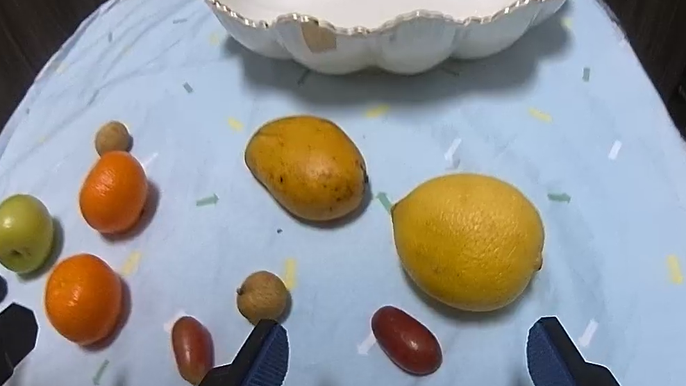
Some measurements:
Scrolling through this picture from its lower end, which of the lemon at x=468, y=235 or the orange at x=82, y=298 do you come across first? The orange
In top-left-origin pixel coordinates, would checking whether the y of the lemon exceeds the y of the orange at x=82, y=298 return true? No
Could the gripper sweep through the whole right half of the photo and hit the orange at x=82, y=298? No
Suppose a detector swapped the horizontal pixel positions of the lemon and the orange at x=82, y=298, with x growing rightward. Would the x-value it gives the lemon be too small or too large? Too small
